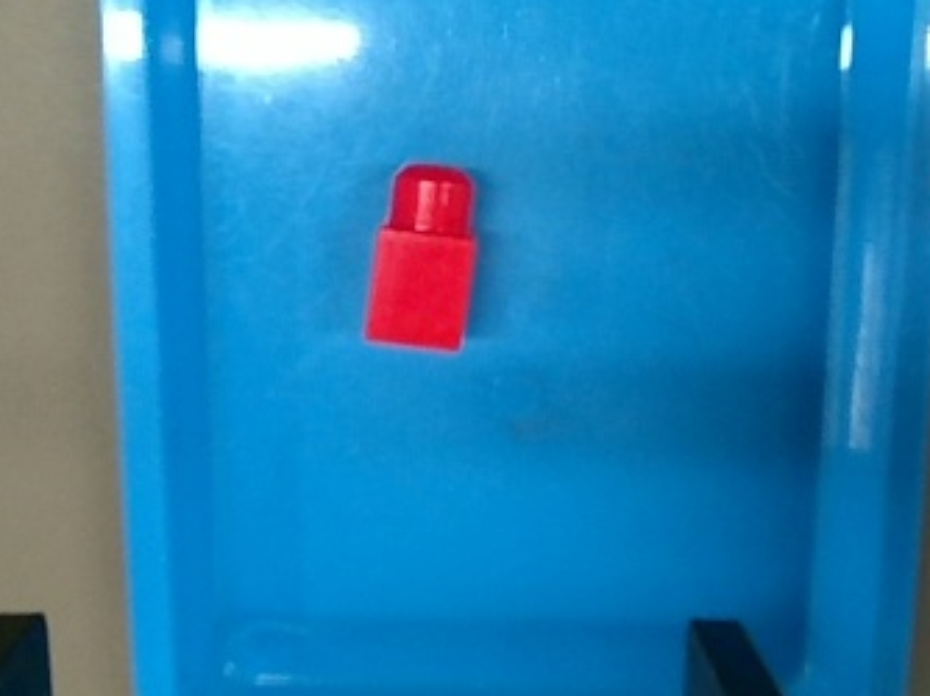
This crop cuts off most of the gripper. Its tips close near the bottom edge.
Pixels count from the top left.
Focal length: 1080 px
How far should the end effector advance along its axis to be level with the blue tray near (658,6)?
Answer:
199 mm
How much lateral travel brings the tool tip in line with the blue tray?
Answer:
83 mm to the right
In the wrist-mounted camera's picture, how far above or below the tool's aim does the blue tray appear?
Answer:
133 mm up
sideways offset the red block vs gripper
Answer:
6 mm to the right
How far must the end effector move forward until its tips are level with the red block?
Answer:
178 mm
